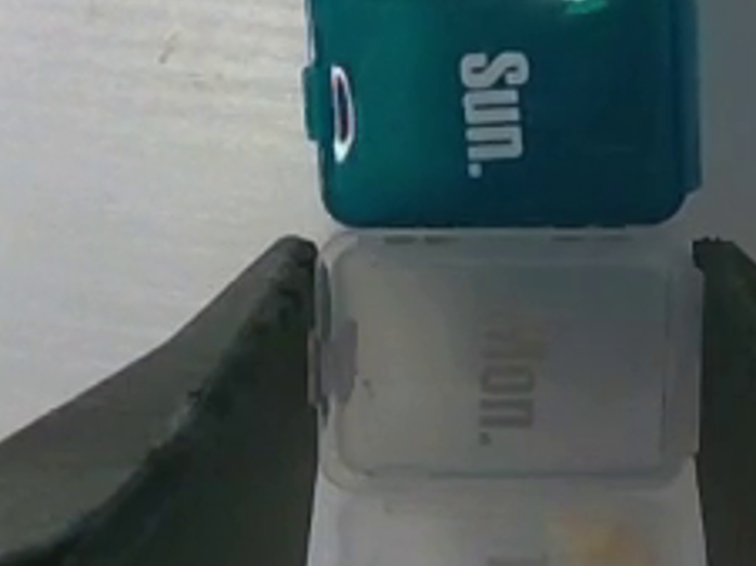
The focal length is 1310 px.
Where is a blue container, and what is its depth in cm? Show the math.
Pixel: (486, 92)
Edges: (305, 98), (693, 84)
Apparent span = sqrt((693 - 305)^2 + (98 - 84)^2) = 388 px
Real span ≈ 3.9 cm
Depth = focal length * real span / apparent span = 1310 * 3.9 / 388 = 13.2 cm
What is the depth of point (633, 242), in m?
0.137
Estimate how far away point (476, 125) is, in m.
0.132
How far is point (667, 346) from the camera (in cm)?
13.6
